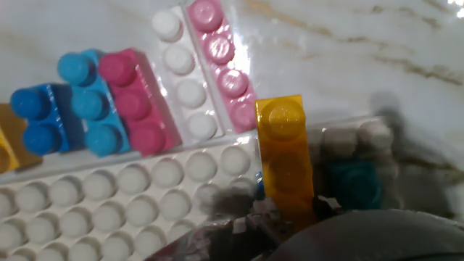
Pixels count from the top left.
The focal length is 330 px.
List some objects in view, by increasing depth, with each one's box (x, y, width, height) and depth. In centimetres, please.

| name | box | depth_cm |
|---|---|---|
| blue toy brick | [326, 159, 56, 51] | 25.4 |
| magenta toy brick | [98, 49, 83, 107] | 27.0 |
| blue toy brick | [57, 49, 73, 108] | 27.1 |
| white studded baseplate | [152, 7, 73, 139] | 28.7 |
| blue toy brick | [10, 84, 74, 72] | 28.9 |
| pink toy brick | [187, 0, 69, 133] | 29.5 |
| white studded baseplate | [0, 134, 260, 127] | 30.1 |

